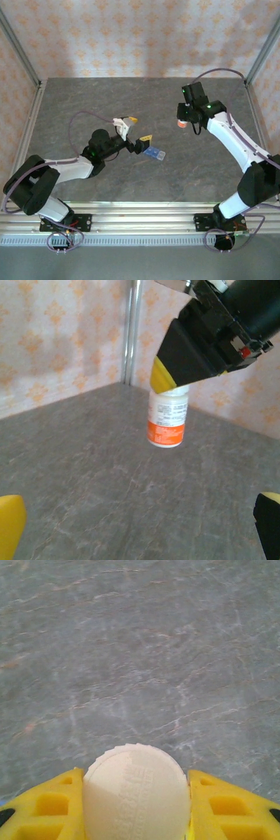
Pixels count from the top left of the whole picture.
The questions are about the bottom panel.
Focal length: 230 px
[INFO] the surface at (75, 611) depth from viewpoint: 33.6 centimetres
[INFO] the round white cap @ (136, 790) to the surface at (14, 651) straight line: 33.1 centimetres
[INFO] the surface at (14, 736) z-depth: 30.6 centimetres
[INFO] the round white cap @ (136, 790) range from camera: 7.7 centimetres
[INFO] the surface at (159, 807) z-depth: 6.5 centimetres
